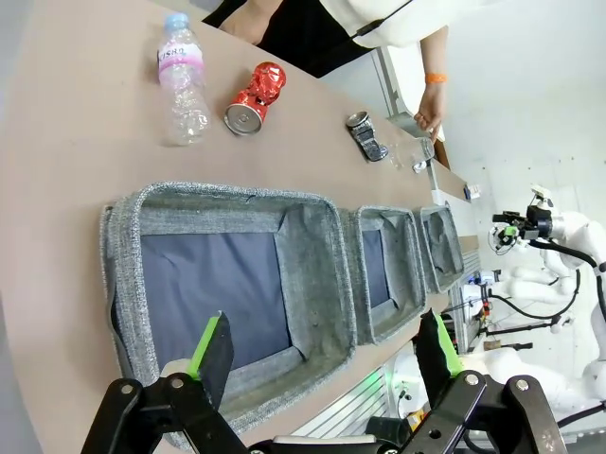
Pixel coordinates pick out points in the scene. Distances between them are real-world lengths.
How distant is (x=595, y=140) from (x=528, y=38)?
1410mm

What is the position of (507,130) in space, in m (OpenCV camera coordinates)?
(2.138, -1.081, 3.091)

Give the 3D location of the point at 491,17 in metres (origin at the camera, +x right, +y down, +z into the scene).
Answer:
(1.382, -1.597, 1.911)

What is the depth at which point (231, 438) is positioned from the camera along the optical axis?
7.5 centimetres

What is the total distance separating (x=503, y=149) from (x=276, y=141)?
11.373 feet

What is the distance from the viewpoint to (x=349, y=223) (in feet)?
1.66

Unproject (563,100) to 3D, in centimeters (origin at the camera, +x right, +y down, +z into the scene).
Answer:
(269.4, -137.8, 265.1)

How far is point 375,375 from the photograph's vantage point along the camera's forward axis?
922mm

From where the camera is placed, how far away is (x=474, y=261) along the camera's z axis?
255.5 centimetres

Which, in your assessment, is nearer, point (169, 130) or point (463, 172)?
point (169, 130)

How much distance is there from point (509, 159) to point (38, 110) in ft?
12.47

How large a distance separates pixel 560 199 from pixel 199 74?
3.67 m

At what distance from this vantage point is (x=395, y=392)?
3.134 feet

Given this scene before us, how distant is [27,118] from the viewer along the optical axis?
23.0cm

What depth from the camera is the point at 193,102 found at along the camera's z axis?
344mm

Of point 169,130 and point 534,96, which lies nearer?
point 169,130

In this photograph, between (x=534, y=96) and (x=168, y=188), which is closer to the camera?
(x=168, y=188)

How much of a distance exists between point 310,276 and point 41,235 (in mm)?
346

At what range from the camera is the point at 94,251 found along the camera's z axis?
0.28 meters

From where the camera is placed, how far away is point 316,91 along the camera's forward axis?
0.65 meters

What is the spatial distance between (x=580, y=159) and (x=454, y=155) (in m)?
1.44

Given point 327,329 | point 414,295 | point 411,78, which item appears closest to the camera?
point 327,329

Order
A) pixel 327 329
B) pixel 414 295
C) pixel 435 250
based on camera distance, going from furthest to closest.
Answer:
pixel 435 250 > pixel 414 295 > pixel 327 329
